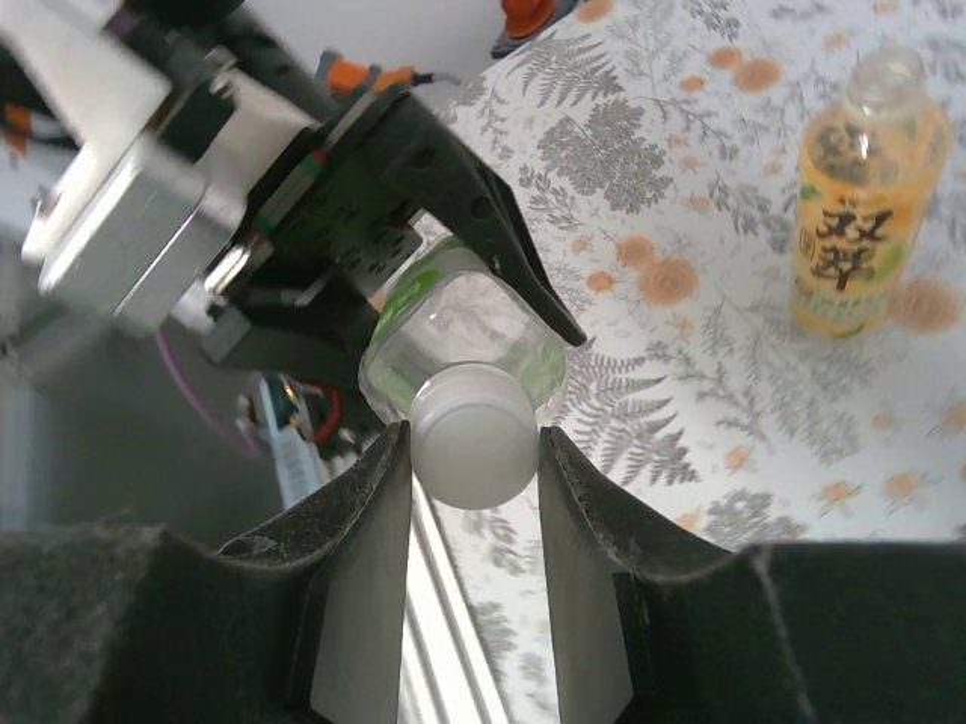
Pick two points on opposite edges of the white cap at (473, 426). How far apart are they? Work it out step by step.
Physical span ≈ 3.7 cm
Opposite edges: (470, 363), (479, 509)
Span in pixels = sqrt((479 - 470)^2 + (509 - 363)^2) = 146 px
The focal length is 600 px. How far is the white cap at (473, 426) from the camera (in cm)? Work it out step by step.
Distance from the camera = focal length * physical span / span in pixels = 600 * 3.7 / 146 = 15.2 cm
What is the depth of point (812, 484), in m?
0.383
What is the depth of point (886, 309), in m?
0.383
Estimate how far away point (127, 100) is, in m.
0.115
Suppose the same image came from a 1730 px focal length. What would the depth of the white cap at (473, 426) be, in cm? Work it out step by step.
Distance from the camera = focal length * physical span / span in pixels = 1730 * 3.7 / 146 = 43.8 cm
